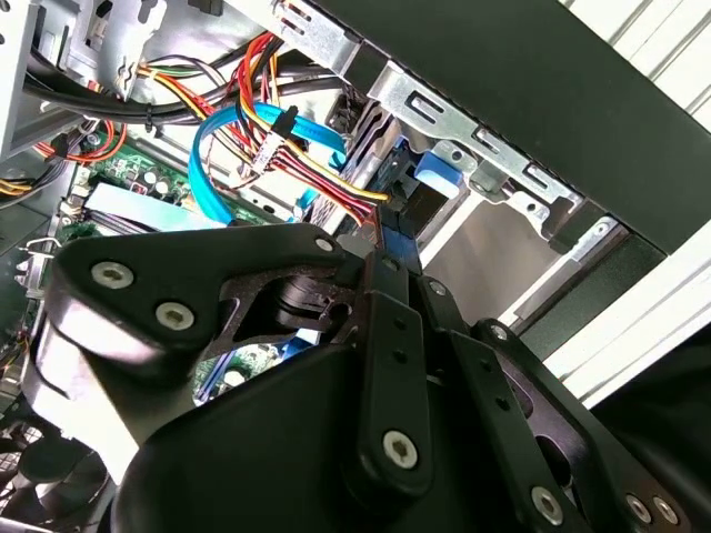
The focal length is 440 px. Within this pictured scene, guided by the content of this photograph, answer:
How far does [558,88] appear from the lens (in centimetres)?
12.8

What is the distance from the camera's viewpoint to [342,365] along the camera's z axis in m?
0.09

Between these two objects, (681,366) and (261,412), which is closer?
(261,412)

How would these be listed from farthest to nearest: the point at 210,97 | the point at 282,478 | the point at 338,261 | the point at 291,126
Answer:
the point at 210,97, the point at 291,126, the point at 338,261, the point at 282,478

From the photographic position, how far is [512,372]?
0.368 feet

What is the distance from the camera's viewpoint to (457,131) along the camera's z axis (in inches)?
5.53

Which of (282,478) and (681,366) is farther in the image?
(681,366)

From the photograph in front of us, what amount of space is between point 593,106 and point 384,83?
0.06m

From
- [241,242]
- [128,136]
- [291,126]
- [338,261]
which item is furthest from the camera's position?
[128,136]

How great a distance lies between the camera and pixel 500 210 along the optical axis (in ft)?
0.87

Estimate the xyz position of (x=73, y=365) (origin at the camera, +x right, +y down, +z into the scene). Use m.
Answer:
(-0.044, 0.016, 0.068)

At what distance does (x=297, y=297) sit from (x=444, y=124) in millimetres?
74

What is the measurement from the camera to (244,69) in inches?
6.07

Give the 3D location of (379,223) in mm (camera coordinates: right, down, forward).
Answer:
(9, -14, 151)

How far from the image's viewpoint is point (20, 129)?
0.22m

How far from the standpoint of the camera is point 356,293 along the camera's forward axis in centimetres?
11.3

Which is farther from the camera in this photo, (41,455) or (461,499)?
(41,455)

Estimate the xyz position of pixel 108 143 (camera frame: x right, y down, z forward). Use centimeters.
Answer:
(-15.8, -7.8, 28.1)

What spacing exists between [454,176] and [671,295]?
1.097 feet

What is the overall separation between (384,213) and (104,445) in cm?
10.8

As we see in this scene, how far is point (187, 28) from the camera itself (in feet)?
0.89

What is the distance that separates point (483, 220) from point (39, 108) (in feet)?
0.86

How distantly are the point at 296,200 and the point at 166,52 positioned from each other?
12.7 cm
